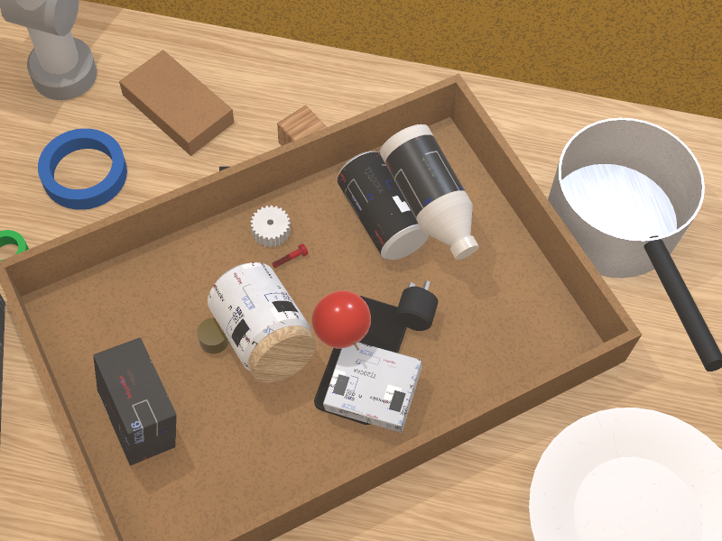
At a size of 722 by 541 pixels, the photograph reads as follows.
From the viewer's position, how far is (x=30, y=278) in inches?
48.17

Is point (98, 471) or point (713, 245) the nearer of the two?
point (98, 471)

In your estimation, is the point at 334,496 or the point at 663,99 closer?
the point at 334,496

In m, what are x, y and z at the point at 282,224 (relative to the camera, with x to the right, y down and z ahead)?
(-0.094, -0.055, 1.278)

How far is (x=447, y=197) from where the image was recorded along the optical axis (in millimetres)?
1192

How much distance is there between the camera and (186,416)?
1183 mm

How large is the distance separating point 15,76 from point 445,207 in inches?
24.19

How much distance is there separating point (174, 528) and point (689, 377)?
23.68 inches

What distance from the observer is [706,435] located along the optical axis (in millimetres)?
1170

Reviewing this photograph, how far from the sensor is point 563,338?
124.1 cm

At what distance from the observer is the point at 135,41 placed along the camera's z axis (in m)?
1.43

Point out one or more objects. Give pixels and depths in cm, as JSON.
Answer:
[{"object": "cap", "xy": [211, 336], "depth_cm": 120.3}]

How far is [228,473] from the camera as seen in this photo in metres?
1.15

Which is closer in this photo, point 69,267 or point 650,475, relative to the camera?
point 650,475

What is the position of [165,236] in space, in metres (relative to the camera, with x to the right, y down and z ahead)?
(-0.236, -0.041, 1.289)

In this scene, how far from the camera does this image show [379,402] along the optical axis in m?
1.15

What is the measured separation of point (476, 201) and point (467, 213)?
128mm

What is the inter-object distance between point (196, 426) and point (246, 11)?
2.080 feet
